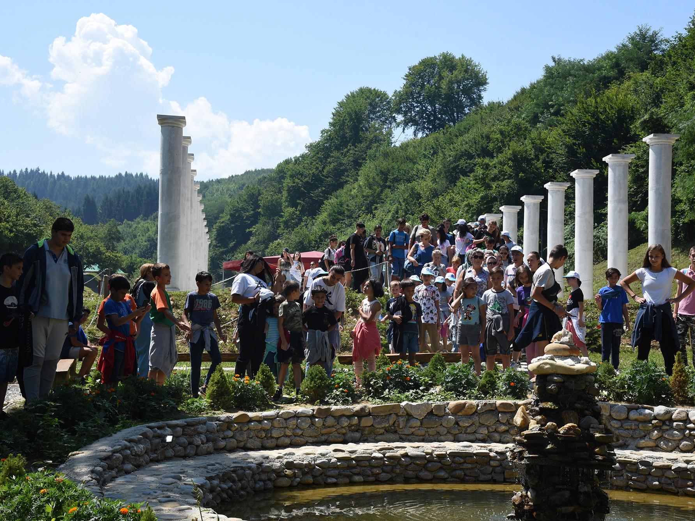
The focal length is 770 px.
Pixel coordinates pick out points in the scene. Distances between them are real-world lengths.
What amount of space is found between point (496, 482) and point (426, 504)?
1.39 m

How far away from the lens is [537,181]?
42696 millimetres

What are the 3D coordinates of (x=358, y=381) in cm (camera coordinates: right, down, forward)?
(16, 170, 1085)

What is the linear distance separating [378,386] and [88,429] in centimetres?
398

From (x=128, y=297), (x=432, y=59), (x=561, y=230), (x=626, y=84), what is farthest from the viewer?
(x=432, y=59)

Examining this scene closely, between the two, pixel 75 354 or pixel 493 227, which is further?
pixel 493 227

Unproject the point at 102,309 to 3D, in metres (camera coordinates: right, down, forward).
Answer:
(-2.93, 0.59, 9.26)

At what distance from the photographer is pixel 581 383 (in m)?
6.35

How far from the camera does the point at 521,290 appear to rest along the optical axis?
1161 cm

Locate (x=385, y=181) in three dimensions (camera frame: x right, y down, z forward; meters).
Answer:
(3.65, -7.56, 74.29)

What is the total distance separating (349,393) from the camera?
10.1 meters

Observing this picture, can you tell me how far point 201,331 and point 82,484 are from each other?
179 inches

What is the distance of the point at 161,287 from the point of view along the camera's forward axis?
382 inches

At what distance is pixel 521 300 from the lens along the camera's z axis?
1165cm

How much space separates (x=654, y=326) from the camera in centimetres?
988

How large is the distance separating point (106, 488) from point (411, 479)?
149 inches

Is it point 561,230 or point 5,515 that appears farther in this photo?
point 561,230

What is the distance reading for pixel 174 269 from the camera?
2241 centimetres

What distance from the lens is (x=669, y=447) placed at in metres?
9.20

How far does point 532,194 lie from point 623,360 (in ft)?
102

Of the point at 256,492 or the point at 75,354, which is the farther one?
the point at 75,354

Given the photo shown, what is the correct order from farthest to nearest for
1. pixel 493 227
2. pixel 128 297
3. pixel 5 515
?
pixel 493 227
pixel 128 297
pixel 5 515

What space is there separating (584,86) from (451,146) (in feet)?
48.1
